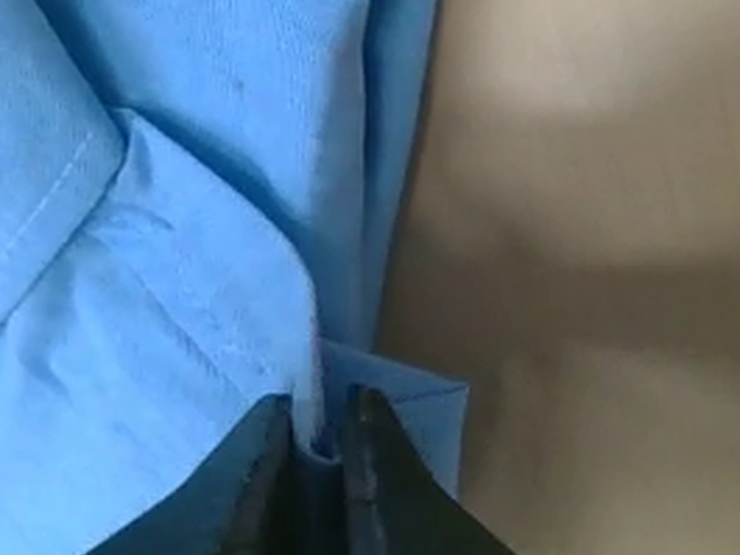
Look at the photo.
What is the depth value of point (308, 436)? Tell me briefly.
Around 147 mm.
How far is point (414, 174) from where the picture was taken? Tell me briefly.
159 mm.
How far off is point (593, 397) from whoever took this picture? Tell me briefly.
That's 159 mm.
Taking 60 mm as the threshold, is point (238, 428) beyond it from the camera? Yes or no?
yes
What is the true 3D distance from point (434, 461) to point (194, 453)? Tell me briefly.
I get 42 mm.
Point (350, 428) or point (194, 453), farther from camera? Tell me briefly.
The farther one is point (194, 453).
